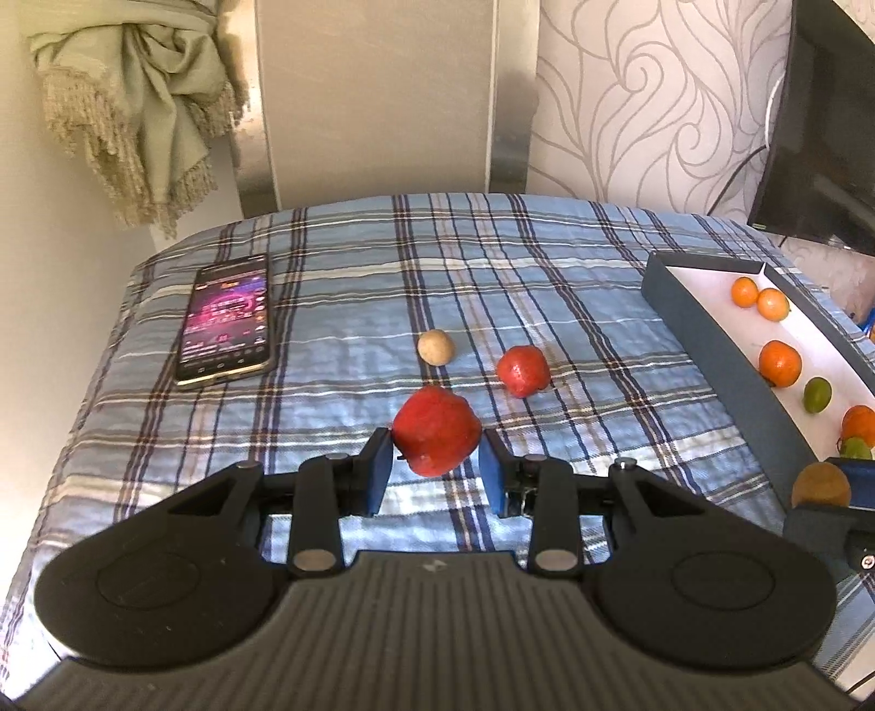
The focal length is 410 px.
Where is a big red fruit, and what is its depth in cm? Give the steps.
Position in the image: (436, 428)
Endpoints: (413, 395), (458, 465)
Apparent size = √((458 − 413)² + (465 − 395)²) = 83 px
True size ≈ 3.1 cm
Depth = focal length × true size ÷ apparent size = 410 × 3.1 ÷ 83 = 15.3 cm
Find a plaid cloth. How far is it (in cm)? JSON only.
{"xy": [502, 272], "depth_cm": 35.7}
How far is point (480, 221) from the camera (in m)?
0.409
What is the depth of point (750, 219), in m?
0.559
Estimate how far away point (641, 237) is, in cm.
43.1
